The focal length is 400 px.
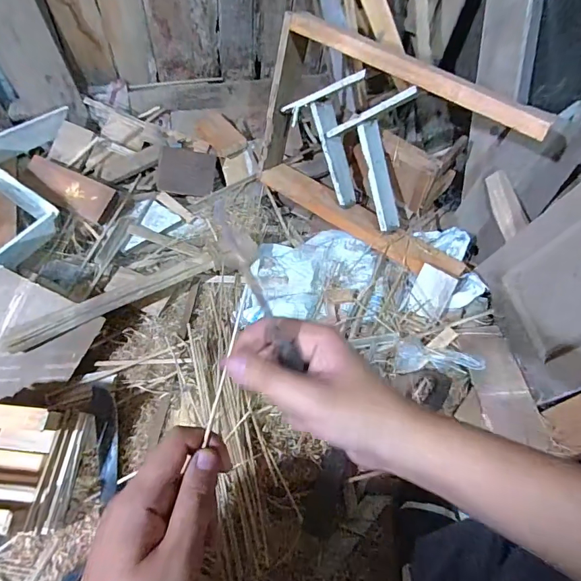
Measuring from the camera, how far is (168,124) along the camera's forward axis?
4.143ft

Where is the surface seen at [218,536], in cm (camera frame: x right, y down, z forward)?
(-12.2, 41.3, 67.1)

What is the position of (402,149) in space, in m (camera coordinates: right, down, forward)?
(0.276, -0.347, 0.987)

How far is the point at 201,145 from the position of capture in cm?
120.8

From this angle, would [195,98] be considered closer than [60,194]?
No

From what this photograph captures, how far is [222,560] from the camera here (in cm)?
66.1

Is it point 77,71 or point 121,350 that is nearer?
point 121,350

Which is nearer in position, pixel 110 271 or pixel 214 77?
pixel 110 271

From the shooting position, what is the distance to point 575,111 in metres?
0.932

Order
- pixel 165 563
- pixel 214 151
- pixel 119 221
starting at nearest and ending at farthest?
1. pixel 165 563
2. pixel 119 221
3. pixel 214 151

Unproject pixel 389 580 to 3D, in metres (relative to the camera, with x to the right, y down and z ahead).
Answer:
(0.166, 0.487, 0.671)

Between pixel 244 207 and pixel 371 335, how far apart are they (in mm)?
504

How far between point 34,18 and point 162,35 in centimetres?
32.1

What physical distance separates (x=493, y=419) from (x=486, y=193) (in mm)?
556

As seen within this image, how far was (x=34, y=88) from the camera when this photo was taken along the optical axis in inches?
45.79

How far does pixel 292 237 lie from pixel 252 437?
59.2cm

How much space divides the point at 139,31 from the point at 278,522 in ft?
4.319

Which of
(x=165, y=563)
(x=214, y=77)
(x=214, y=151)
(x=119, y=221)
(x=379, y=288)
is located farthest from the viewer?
(x=214, y=77)

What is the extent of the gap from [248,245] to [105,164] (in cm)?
52.2

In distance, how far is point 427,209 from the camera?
112.5 cm

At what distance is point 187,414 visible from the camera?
2.591 feet

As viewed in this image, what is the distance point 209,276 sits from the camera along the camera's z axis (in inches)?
40.06

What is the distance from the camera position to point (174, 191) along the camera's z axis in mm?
1179
